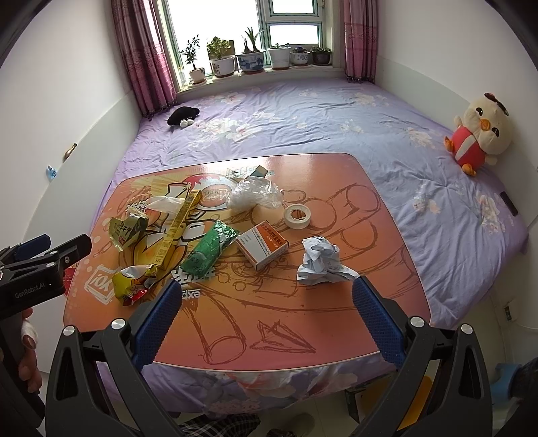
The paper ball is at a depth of 8.1 inches.
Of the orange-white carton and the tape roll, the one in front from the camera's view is the orange-white carton.
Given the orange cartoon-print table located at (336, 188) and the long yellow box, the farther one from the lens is the orange cartoon-print table.
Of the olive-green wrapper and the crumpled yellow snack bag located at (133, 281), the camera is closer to the crumpled yellow snack bag.
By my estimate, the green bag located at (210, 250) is 10.4 inches from the camera.
